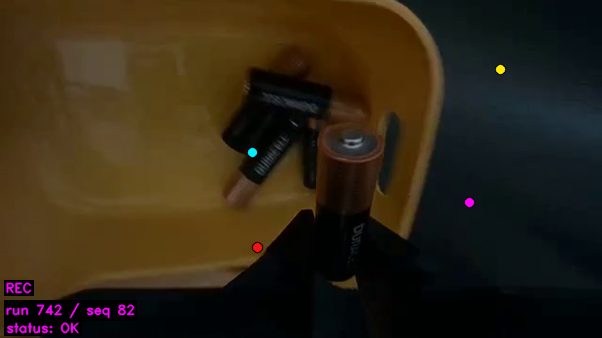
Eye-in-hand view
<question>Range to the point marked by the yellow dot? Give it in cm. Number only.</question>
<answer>16.6</answer>
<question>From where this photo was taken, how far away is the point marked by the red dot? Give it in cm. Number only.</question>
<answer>13.6</answer>
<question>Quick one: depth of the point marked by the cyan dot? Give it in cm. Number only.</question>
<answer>13.8</answer>
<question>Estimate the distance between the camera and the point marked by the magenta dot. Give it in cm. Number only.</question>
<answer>20.9</answer>
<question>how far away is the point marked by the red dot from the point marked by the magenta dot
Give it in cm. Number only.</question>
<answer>15.4</answer>
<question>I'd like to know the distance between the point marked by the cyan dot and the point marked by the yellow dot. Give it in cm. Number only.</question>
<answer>14.3</answer>
